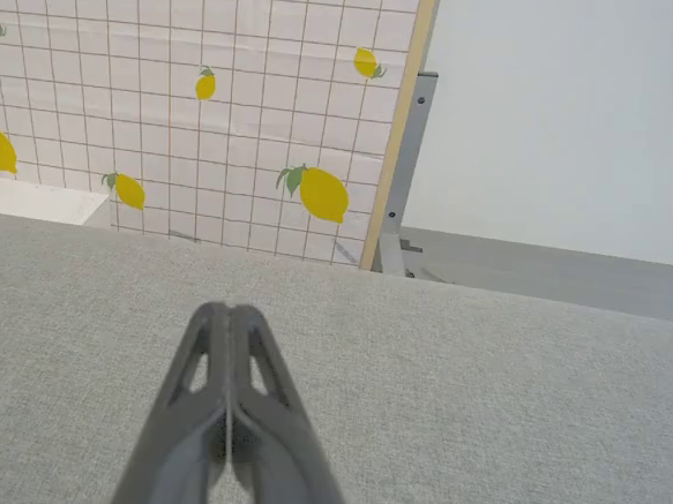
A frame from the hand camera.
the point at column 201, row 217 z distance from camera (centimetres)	96
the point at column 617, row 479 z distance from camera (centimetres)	32
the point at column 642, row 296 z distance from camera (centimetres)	121
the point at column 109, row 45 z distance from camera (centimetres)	82
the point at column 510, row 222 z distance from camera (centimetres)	114
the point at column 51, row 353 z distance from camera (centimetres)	29
